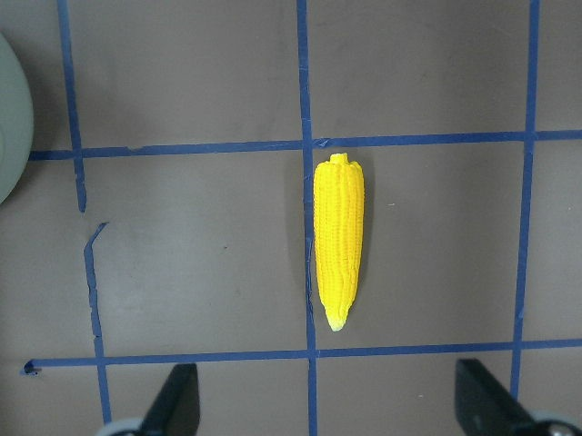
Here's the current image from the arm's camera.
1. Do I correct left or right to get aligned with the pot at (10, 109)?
For alignment with the pot at (10, 109), the direction of travel is left.
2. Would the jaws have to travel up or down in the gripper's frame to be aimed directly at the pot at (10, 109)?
For pointing at the pot at (10, 109), the required vertical shift in the end effector's frame is up.
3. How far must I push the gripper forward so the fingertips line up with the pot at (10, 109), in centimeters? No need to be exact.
Projected onto the approach axis, the distance from the fingertips to the pot at (10, 109) comes to 26 centimeters.
